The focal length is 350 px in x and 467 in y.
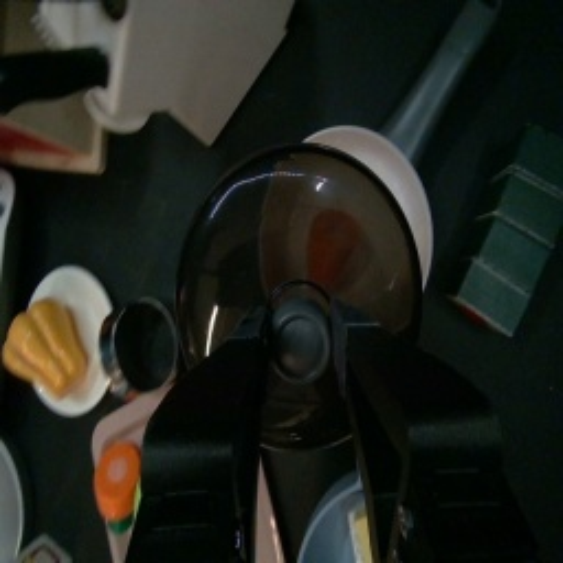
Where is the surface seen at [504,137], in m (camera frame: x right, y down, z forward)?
(0.176, -0.085, 0.268)

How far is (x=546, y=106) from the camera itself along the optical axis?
262mm

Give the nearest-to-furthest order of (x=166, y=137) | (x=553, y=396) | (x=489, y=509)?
(x=489, y=509), (x=553, y=396), (x=166, y=137)

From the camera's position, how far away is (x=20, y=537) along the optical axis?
377 millimetres

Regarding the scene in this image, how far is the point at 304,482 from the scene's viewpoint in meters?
0.308

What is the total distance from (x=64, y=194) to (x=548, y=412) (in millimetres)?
481

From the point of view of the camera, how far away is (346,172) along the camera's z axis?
0.142 metres

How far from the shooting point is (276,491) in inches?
12.40

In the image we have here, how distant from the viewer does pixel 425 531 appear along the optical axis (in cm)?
6.5

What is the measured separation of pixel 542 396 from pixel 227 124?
31.6 cm

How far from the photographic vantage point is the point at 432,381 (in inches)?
3.22

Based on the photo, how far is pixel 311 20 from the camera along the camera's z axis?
0.309 metres

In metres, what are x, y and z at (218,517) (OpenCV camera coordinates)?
(-0.012, 0.035, 0.067)

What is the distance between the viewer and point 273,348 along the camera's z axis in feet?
0.430

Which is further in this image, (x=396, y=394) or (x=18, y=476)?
(x=18, y=476)

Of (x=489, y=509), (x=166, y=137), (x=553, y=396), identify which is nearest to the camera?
(x=489, y=509)

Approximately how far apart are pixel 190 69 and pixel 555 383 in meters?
0.325

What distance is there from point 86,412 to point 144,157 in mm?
213

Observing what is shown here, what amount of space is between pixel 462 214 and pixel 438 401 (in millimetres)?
237

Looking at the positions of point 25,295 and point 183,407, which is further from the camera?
point 25,295

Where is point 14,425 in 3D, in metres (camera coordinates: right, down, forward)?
(-0.310, 0.124, 0.397)

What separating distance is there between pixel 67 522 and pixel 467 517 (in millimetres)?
443

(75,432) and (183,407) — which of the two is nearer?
(183,407)
